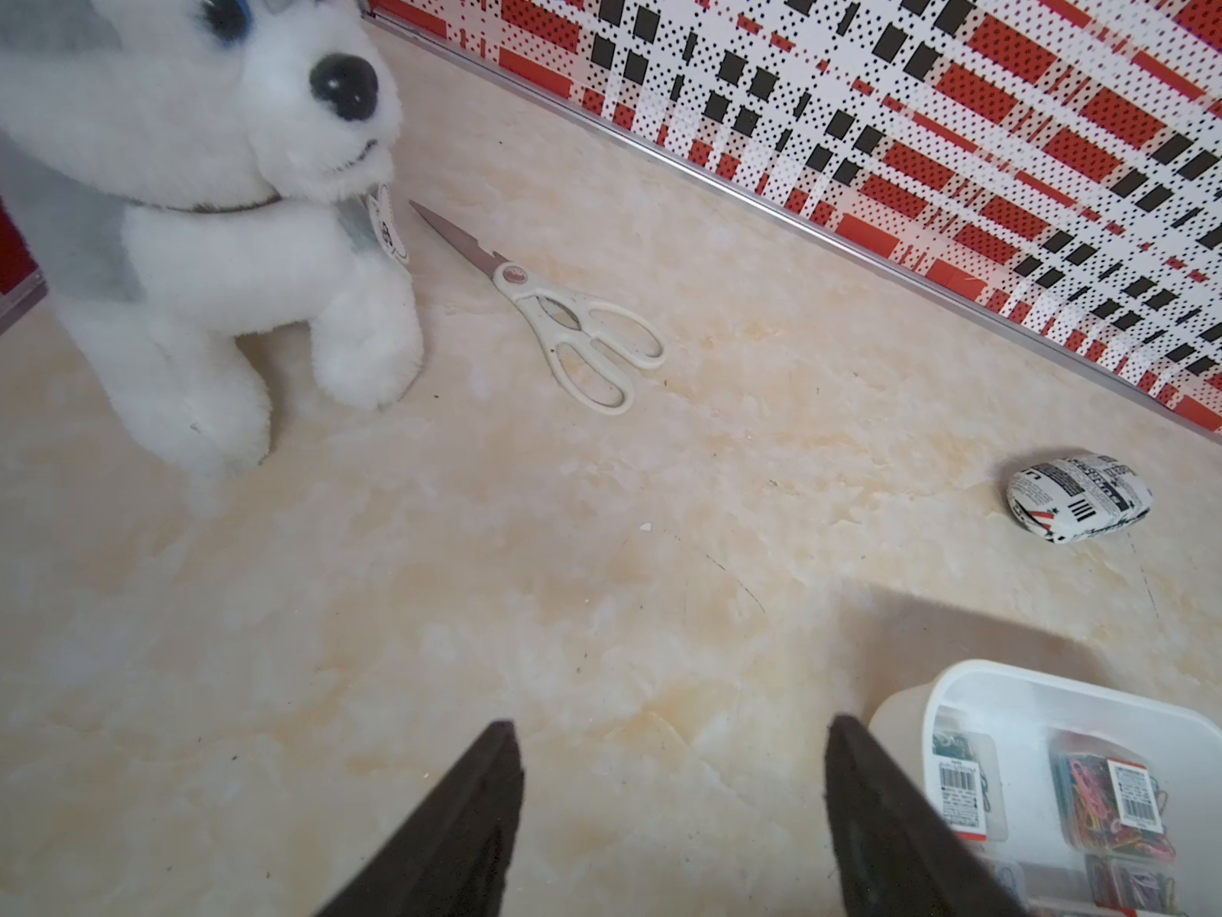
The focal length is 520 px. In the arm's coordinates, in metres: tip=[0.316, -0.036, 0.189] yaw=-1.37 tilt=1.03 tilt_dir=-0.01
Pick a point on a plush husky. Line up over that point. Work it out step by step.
Plush husky: at (192, 125)
Going straight down, the gripper lands at: (542, 761)
Offset right in the image ≈ -0.134 m
Offset up in the image ≈ 0.142 m
Image right, in the arm's axes = (cos(yaw), sin(yaw)) = (cos(-1.37), sin(-1.37)) = (0.199, -0.980)
Image up, in the arm's axes = (-sin(yaw), cos(yaw)) = (0.980, 0.199)
Move = offset right × image right + offset up × image up = -0.134 × (0.199, -0.980) + 0.142 × (0.980, 0.199) = (0.112, 0.160) m
Goal = tip + move = (0.316, -0.036) + (0.112, 0.160) = (0.428, 0.124) m
Distance to move = √(0.112² + 0.160²) = 0.195 m
Lined up before the move (within 0.02 m)? 0.195 ≥ 0.02, so no
